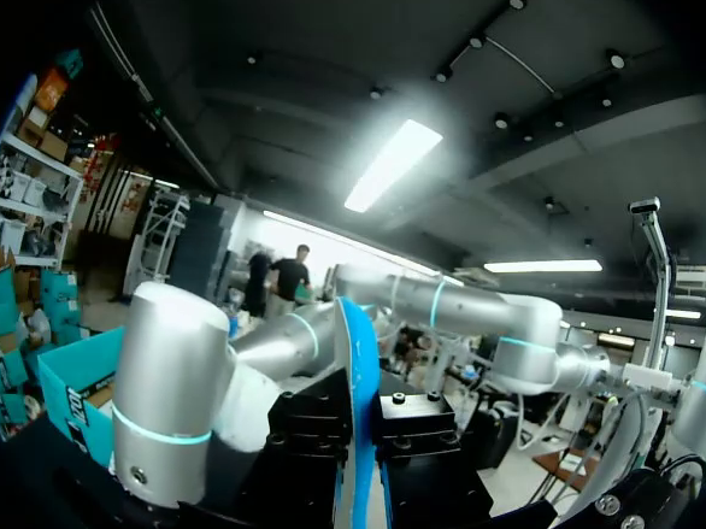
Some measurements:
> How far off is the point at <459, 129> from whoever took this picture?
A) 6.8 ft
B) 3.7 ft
A
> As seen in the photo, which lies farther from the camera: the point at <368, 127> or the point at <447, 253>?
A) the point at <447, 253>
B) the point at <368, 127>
A
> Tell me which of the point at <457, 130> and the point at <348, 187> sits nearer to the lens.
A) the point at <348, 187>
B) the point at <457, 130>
B
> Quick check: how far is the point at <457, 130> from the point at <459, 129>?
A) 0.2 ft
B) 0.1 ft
B
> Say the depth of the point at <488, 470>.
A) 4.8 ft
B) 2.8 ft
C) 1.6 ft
A
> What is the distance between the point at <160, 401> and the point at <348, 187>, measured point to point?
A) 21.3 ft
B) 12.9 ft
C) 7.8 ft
B
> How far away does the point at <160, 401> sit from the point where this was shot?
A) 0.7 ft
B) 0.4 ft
B
